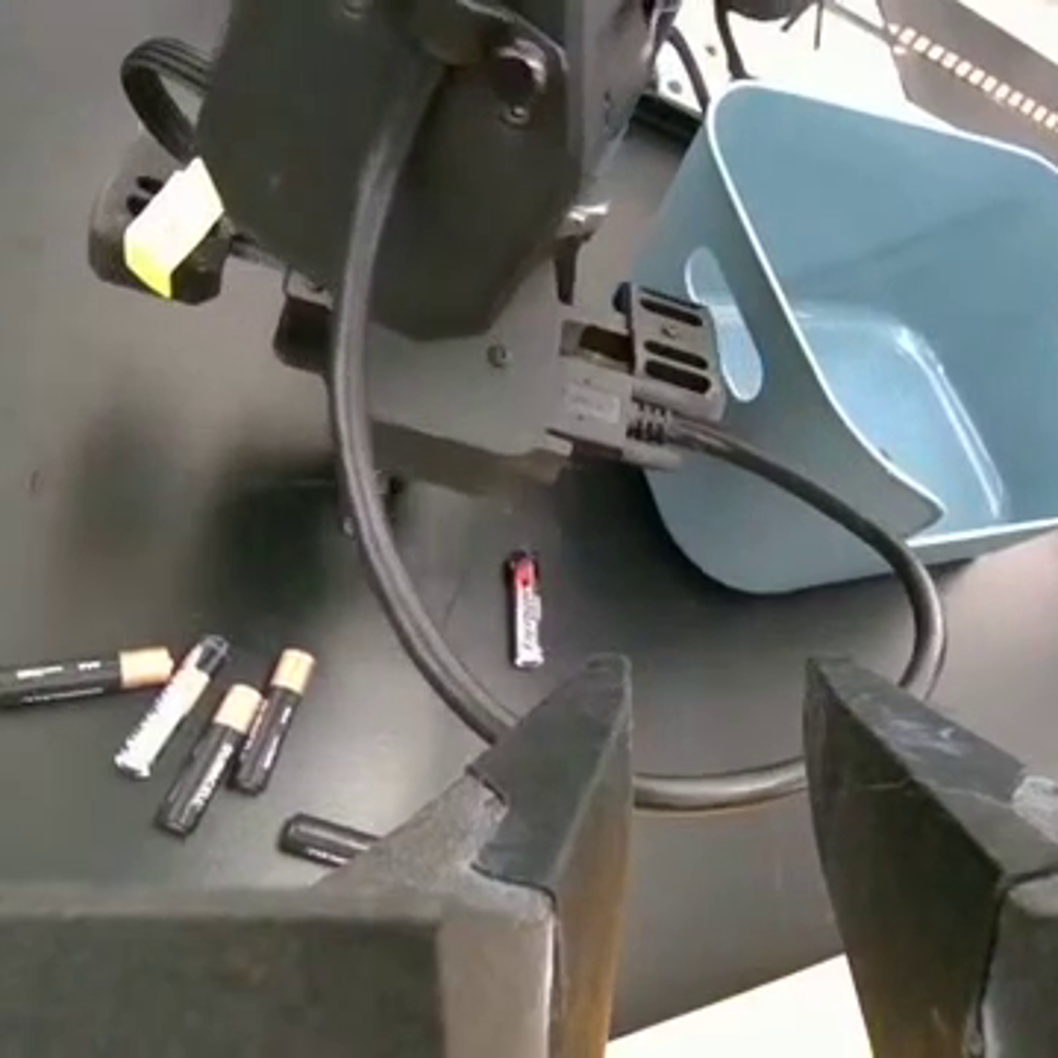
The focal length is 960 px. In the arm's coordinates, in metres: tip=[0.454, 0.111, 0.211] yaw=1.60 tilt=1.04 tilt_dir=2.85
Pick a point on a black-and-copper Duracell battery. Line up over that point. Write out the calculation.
Black-and-copper Duracell battery: pixel (292, 674)
Spot straight below the gripper: (295, 980)
Error right in the image ≈ -0.020 m
Error up in the image ≈ 0.082 m
Image right, in the arm's axes = (cos(yaw), sin(yaw)) = (cos(1.60), sin(1.60)) = (-0.029, 1.000)
Image up, in the arm's axes = (-sin(yaw), cos(yaw)) = (-1.000, -0.029)
Move = error right · image right + error up · image up = -0.020 · (-0.029, 1.000) + 0.082 · (-1.000, -0.029) = (-0.081, -0.022) m
Goal = tip + move = (0.454, 0.111) + (-0.081, -0.022) = (0.373, 0.089) m
Length of the move = √((-0.081)² + (-0.022)²) = 0.084 m
Lined up to begin with (within 0.02 m)? 0.084 ≥ 0.02, so no
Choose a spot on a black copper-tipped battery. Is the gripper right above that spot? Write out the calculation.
Black copper-tipped battery: pixel (318, 839)
Spot straight below the gripper: (295, 980)
Error right in the image ≈ -0.002 m
Error up in the image ≈ 0.036 m
Image right, in the arm's axes = (cos(yaw), sin(yaw)) = (cos(1.60), sin(1.60)) = (-0.029, 1.000)
Image up, in the arm's axes = (-sin(yaw), cos(yaw)) = (-1.000, -0.029)
Move = error right · image right + error up · image up = -0.002 · (-0.029, 1.000) + 0.036 · (-1.000, -0.029) = (-0.036, -0.003) m
Goal = tip + move = (0.454, 0.111) + (-0.036, -0.003) = (0.418, 0.108) m
Length of the move = √((-0.036)² + (-0.003)²) = 0.036 m
Lined up (within 0.02 m)? 0.036 ≥ 0.02, so no
